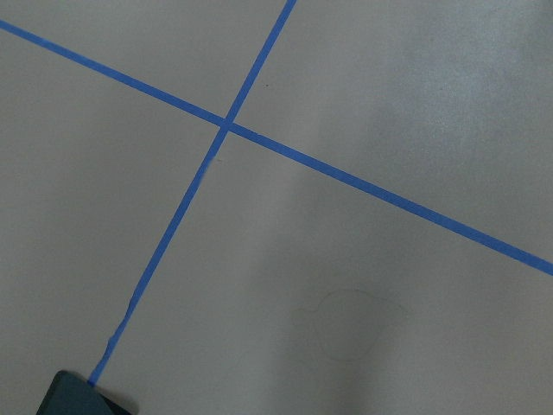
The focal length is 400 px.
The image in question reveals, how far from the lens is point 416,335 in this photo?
36.5cm

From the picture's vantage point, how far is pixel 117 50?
1.535 feet

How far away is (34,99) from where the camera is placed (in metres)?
0.479

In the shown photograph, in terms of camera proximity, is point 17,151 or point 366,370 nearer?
point 366,370

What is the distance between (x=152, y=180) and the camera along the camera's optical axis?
1.429 ft

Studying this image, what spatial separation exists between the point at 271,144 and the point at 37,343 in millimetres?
334

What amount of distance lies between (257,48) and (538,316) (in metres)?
0.377

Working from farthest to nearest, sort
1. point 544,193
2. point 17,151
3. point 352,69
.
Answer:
point 17,151 → point 352,69 → point 544,193

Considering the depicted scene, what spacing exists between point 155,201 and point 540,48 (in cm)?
41.3

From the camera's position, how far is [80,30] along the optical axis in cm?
48.2

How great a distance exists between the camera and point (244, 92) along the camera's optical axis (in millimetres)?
430

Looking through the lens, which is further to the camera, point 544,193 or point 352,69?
point 352,69

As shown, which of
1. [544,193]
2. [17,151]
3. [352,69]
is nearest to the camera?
[544,193]

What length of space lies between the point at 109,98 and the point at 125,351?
28.2 cm

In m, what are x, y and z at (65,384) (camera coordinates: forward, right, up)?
(0.414, -0.220, -0.186)

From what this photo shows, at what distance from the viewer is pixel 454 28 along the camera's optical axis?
398mm

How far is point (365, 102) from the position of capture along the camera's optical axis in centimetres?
40.4

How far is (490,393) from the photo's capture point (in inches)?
13.68

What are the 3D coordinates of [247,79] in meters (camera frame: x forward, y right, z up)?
(0.432, -0.032, 0.137)

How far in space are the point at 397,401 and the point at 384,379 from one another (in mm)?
21

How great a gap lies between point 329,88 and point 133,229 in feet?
0.843

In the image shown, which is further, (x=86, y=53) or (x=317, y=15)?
(x=86, y=53)

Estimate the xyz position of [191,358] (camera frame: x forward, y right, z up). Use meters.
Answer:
(0.400, -0.086, -0.153)
